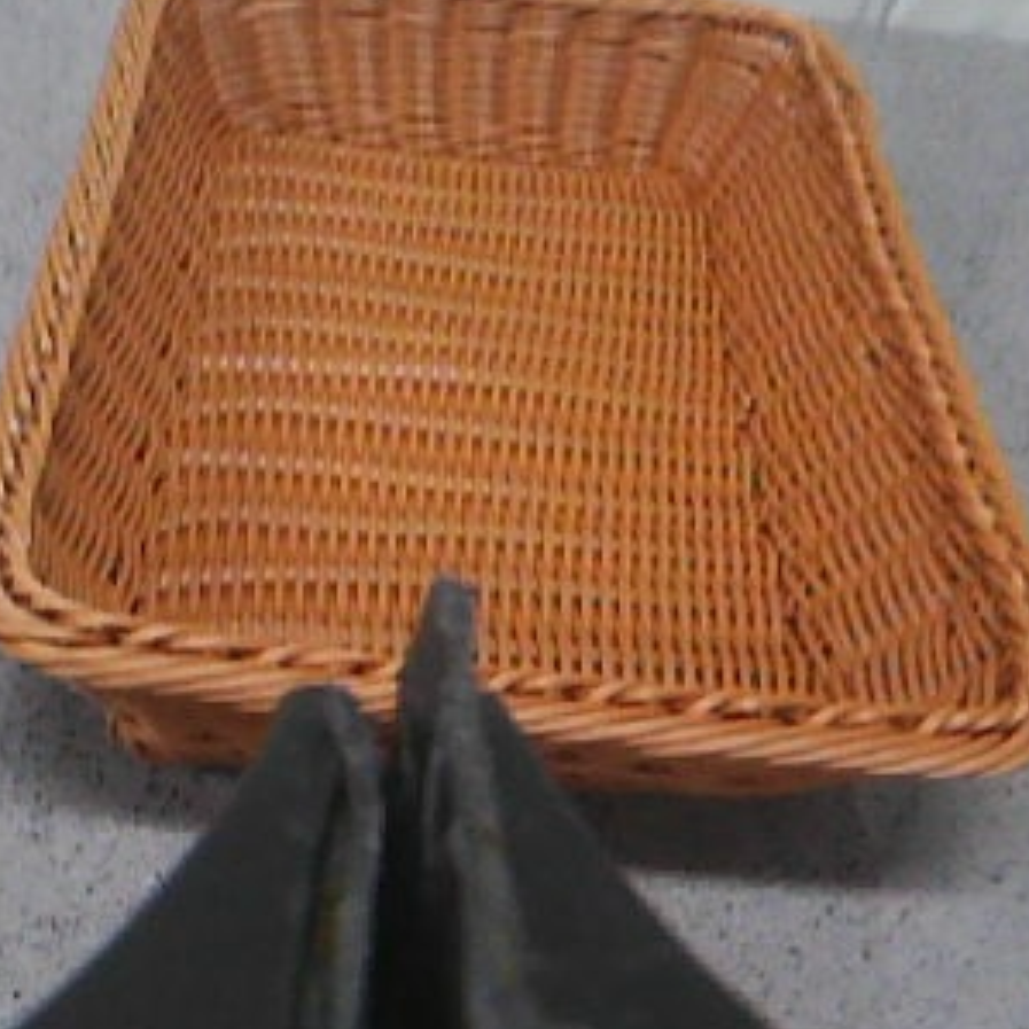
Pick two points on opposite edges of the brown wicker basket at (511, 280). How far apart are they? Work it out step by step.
Actual size ≈ 24.3 cm
Edge pixels: (14, 342), (973, 399)
Size in pixels = sqrt((973 - 14)^2 + (399 - 342)^2) = 961 px
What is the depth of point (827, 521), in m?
0.452
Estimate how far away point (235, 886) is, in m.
0.086
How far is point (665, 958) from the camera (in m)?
0.079
